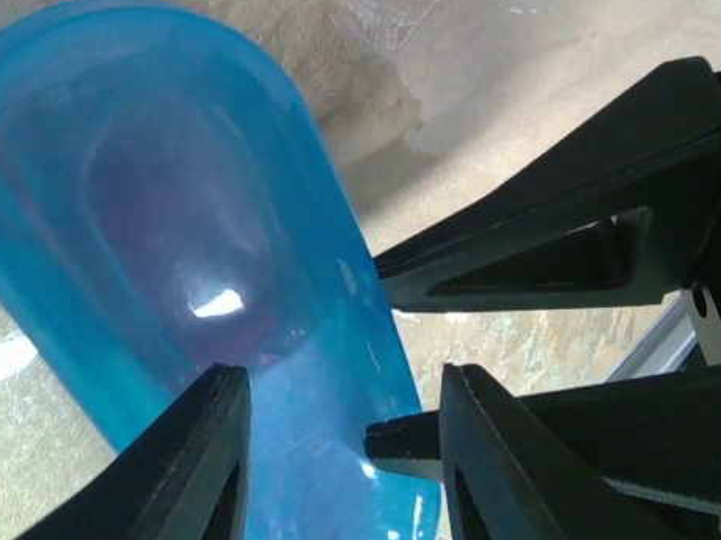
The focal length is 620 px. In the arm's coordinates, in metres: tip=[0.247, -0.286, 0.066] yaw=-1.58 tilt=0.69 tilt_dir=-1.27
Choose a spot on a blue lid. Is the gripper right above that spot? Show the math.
Blue lid: pixel (148, 204)
Going straight down, the gripper lands at: (212, 297)
Error right in the picture ~ -0.011 m
Error up in the picture ~ 0.022 m
Picture right, in the arm's axes = (cos(yaw), sin(yaw)) = (cos(-1.58), sin(-1.58)) = (-0.009, -1.000)
Picture up, in the arm's axes = (-sin(yaw), cos(yaw)) = (1.000, -0.009)
Move = error right * picture right + error up * picture up = -0.011 * (-0.009, -1.000) + 0.022 * (1.000, -0.009) = (0.022, 0.011) m
Target = tip + move = (0.247, -0.286) + (0.022, 0.011) = (0.269, -0.275) m
Distance to move = sqrt(0.022**2 + 0.011**2) = 0.025 m
Lined up (within 0.02 m)? 0.025 >= 0.02, so no
